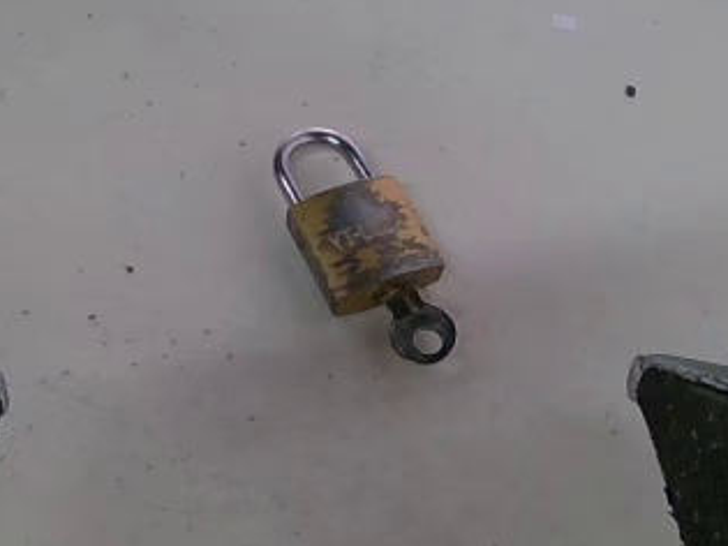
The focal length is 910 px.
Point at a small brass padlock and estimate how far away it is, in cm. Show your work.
Position in the image: (359, 232)
Edge pixels: (315, 274), (419, 219)
Size in the image = √((419 - 315)² + (274 - 219)²) = 118 px
Actual size ≈ 2.2 cm
Distance = focal length × actual size / size in the image = 910 × 2.2 / 118 = 17.0 cm
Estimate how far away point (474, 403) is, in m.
0.16
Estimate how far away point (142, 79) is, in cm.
20.2
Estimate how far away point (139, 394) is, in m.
0.17
